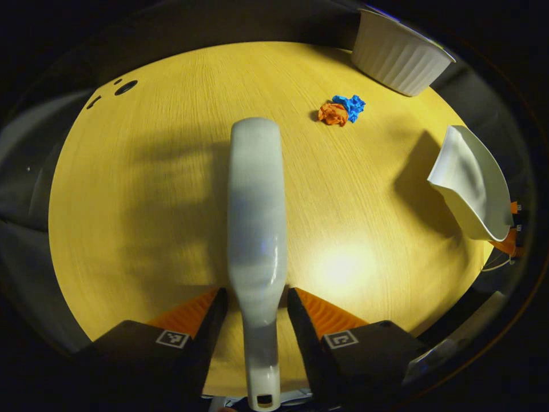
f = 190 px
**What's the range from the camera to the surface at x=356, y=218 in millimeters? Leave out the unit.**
190

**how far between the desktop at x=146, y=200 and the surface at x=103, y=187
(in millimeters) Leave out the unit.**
89

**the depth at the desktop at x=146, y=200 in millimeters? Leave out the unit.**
167

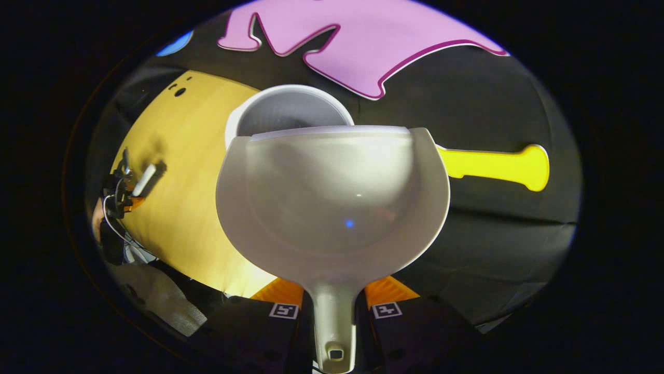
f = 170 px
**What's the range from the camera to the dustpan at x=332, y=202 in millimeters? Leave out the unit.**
162

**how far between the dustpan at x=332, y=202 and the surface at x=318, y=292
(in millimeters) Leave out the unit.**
96

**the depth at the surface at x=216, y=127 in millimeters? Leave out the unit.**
359

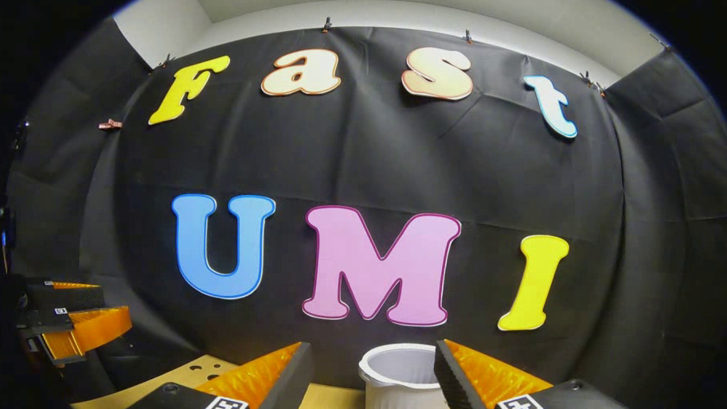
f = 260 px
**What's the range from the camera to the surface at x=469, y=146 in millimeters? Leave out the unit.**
559

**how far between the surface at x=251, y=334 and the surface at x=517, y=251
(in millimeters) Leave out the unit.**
747

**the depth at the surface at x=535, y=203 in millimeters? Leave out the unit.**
542

